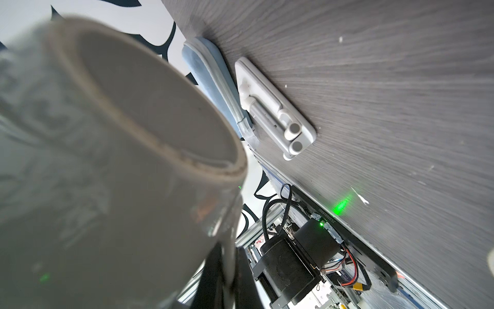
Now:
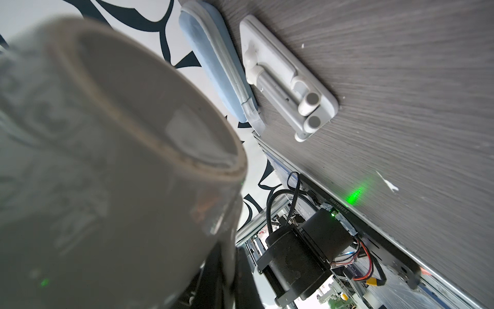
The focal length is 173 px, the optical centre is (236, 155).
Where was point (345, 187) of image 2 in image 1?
[330, 199]
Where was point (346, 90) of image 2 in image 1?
[320, 123]
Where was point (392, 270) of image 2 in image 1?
[374, 275]
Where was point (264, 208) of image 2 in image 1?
[260, 218]
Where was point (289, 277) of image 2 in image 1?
[280, 284]
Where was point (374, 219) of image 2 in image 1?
[356, 228]
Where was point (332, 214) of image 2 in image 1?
[320, 223]
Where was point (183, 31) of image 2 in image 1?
[185, 61]
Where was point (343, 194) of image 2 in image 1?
[329, 205]
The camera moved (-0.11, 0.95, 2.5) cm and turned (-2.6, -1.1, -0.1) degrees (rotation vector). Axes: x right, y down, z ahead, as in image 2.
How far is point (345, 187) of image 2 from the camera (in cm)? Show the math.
Same point in image 1: (330, 199)
Lens distortion: small
Corrected for the turn = (330, 199) rotated by (2.6, 1.1, 0.1) degrees = (333, 191)
Disparity in x = 333 - 345 = -12 px
Pixels from centre = 333 - 236 = 97 px
Depth = (focal length * move right - pixels from centre * move ahead) / disparity = (173 * (-0.11) - 97 * 2.5) / (-12) = (-19.03 - 242.5) / (-12) = -261.53 / (-12) = 21.8 cm
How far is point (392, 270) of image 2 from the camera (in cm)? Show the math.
Same point in image 1: (374, 275)
Lens distortion: small, but non-square pixels can throw off triangulation
Estimated depth: about 22.5 cm
